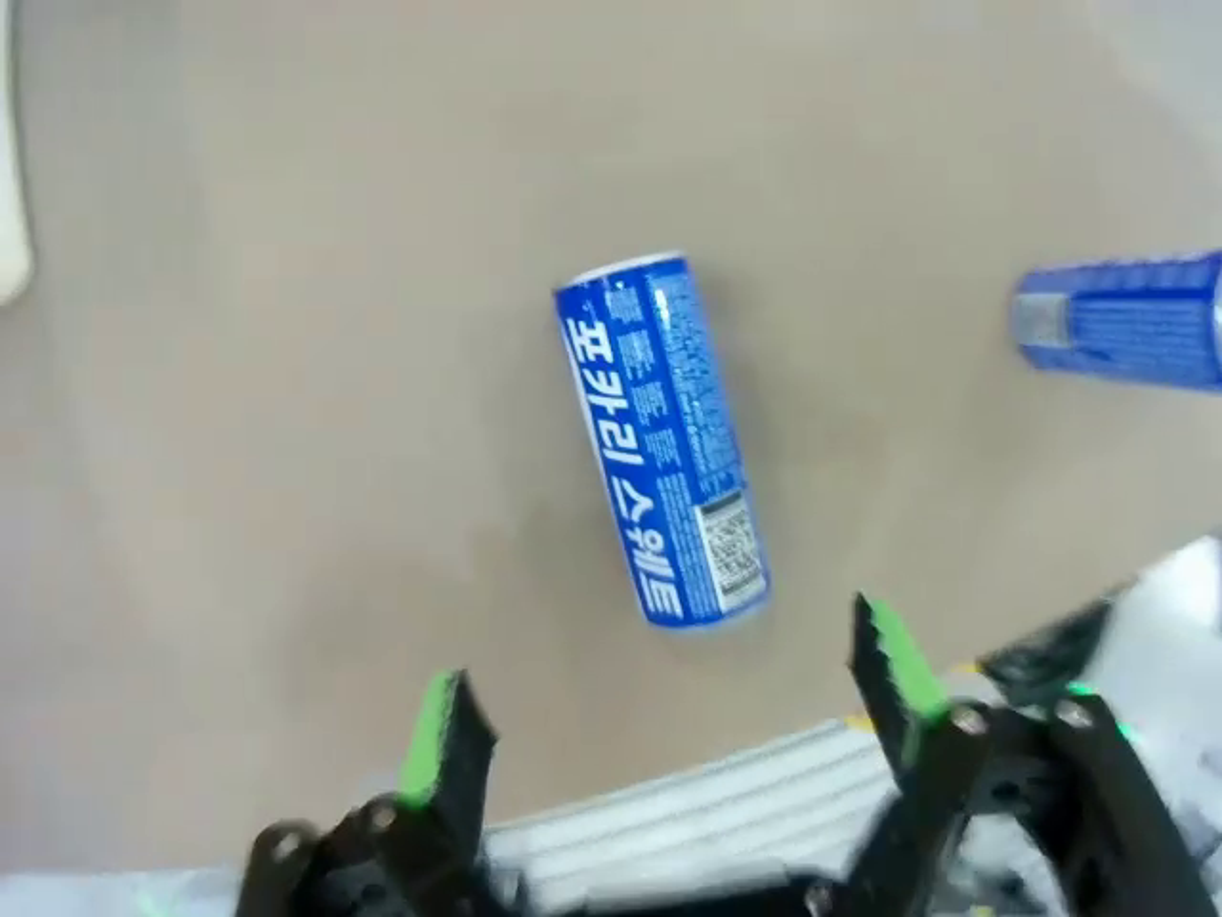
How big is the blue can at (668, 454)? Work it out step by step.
True size ≈ 13.0 cm
Edges: (616, 265), (716, 624)
Apparent size = √((716 - 616)² + (624 - 265)²) = 373 px
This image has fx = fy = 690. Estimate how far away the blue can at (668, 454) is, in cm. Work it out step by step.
Depth = focal length · true size / apparent size = 690 · 13.0 / 373 = 24.0 cm
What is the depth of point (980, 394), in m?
0.289
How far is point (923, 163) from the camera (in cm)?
26.8
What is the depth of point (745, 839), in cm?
47.9
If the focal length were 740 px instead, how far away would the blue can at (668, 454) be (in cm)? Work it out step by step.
Depth = focal length · true size / apparent size = 740 · 13.0 / 373 = 25.8 cm
